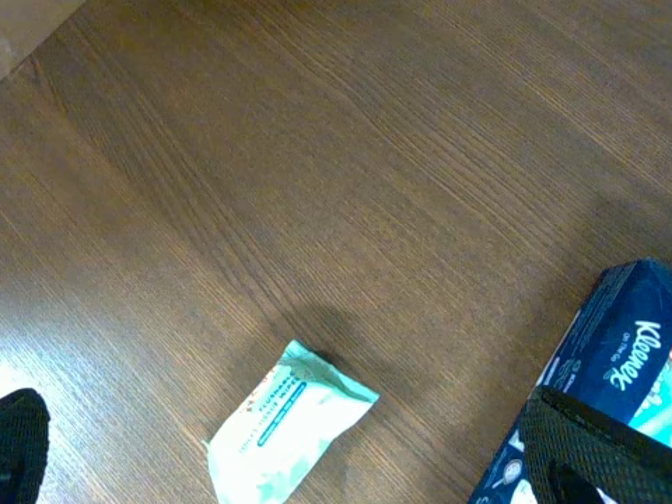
1. Rotate the picture 270 degrees clockwise. Does the long Kleenex tissue multipack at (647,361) end up above or below the pale green wipes pack?
above
2. Is the long Kleenex tissue multipack in the direction the gripper goes when it moves left in the camera image?
no
